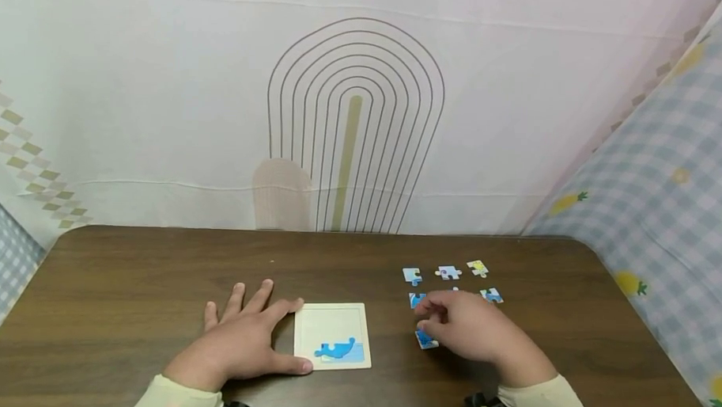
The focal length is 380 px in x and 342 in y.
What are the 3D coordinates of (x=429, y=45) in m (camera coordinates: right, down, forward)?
(0.083, -0.212, 0.457)

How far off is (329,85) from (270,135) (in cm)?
11.8

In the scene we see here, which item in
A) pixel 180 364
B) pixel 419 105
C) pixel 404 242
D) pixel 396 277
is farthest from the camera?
pixel 404 242

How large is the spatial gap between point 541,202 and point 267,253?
0.521 metres

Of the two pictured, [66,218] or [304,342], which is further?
[66,218]

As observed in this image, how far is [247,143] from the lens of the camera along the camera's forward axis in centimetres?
54.9

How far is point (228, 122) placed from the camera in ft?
1.715

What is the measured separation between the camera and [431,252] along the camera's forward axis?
71.6 centimetres

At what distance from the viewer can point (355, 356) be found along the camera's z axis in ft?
1.790

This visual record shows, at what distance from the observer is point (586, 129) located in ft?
1.951

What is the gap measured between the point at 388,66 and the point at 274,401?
50.2 cm

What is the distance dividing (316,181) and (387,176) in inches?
4.67

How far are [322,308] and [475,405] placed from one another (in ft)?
0.837

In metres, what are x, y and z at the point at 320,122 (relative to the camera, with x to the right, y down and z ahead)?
(-0.058, -0.128, 0.537)

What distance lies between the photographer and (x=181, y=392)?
386 mm

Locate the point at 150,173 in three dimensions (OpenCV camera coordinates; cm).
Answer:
(-32.2, -5.1, 57.5)

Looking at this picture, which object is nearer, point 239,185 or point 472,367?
point 472,367

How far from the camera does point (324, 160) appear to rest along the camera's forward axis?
1.949 ft

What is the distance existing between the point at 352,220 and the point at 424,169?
18.4 cm

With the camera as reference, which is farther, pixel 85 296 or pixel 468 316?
pixel 85 296

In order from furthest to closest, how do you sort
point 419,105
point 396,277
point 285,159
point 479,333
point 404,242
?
point 404,242, point 396,277, point 285,159, point 419,105, point 479,333

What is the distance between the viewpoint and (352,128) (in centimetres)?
55.8

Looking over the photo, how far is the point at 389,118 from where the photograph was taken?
0.544 m
